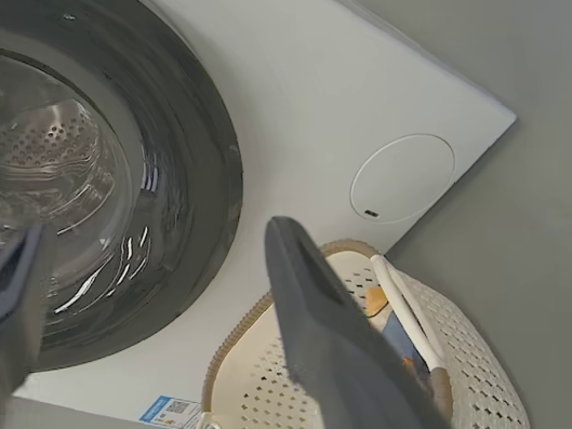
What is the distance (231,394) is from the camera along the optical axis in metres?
0.632

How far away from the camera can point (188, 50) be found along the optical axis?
36.7 centimetres

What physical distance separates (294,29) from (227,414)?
41.8cm

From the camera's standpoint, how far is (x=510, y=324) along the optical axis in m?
0.546

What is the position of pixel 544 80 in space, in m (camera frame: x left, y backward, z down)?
(-0.248, -0.590, -0.134)

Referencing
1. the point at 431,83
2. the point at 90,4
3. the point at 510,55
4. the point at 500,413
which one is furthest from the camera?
the point at 510,55

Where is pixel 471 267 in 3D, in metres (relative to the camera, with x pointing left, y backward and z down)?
(-0.173, -0.589, 0.048)

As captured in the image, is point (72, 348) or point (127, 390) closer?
point (72, 348)

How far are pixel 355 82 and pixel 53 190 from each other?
305 millimetres

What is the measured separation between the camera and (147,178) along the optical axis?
45.2 cm

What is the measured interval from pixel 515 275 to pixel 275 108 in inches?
10.35

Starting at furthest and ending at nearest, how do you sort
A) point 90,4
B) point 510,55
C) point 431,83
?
point 510,55
point 431,83
point 90,4

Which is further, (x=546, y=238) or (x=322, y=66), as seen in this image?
(x=546, y=238)

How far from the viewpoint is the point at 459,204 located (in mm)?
620

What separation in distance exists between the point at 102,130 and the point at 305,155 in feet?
0.627

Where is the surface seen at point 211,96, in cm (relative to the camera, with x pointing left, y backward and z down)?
(5.4, -39.7, -8.7)

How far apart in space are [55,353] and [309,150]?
1.103ft

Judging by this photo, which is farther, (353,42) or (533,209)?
(533,209)

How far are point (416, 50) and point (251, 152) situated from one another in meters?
0.168

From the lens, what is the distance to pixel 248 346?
627 mm

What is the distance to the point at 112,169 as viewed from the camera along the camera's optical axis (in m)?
0.481

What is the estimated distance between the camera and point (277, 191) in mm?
541

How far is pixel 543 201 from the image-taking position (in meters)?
0.556
